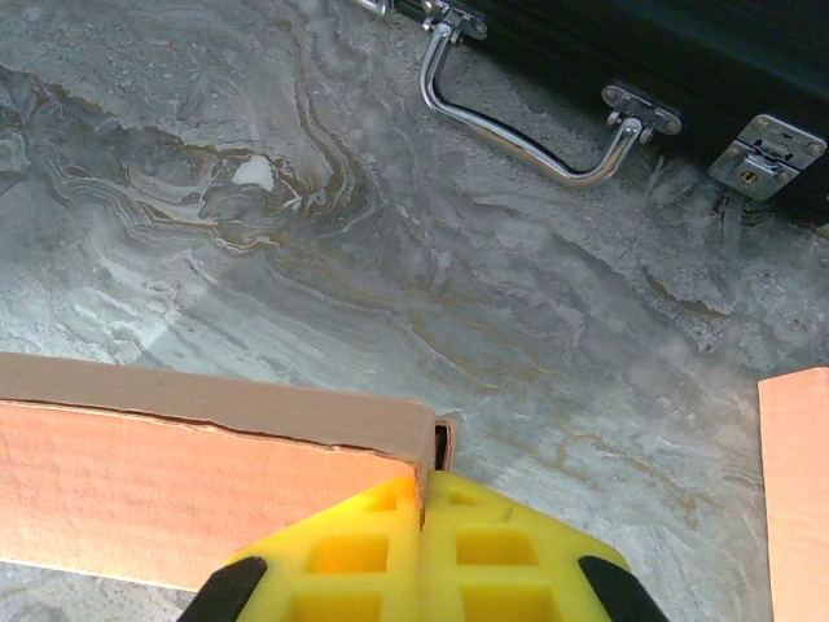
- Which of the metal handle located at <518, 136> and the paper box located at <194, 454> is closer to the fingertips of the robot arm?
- The paper box
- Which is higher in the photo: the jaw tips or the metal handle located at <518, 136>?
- The metal handle located at <518, 136>
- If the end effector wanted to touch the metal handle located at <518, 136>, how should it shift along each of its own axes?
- 1.8 inches right / 1.8 inches up / 6.9 inches forward
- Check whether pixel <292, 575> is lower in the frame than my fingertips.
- Yes
